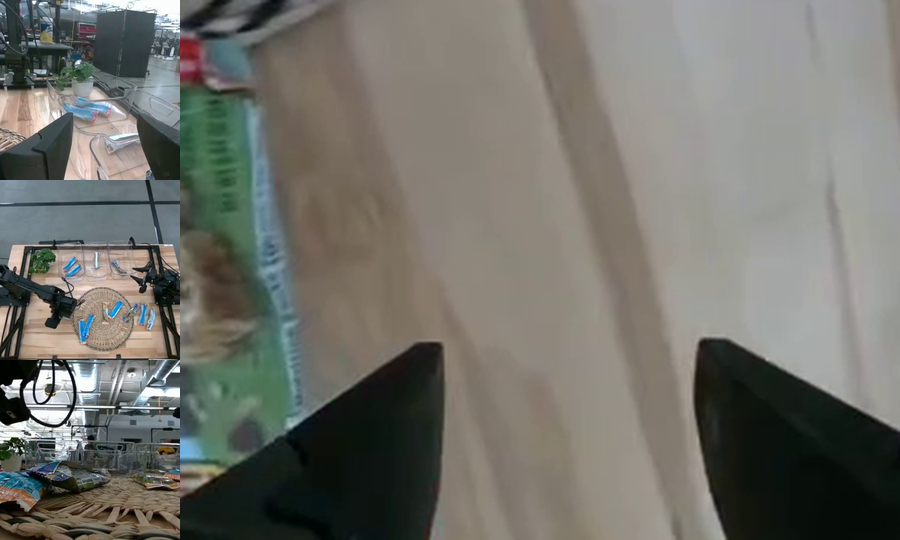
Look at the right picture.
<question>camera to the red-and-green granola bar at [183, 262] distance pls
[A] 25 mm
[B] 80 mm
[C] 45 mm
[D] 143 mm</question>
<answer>D</answer>
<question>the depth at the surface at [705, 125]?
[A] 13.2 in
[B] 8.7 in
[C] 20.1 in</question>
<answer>B</answer>
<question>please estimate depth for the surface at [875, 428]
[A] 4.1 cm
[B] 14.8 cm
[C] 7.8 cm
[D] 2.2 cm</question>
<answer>C</answer>
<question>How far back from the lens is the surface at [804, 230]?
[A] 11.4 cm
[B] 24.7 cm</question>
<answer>B</answer>
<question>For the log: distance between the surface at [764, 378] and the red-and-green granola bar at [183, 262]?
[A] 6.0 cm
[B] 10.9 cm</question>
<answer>B</answer>
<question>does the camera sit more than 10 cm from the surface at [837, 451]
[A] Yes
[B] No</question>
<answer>B</answer>
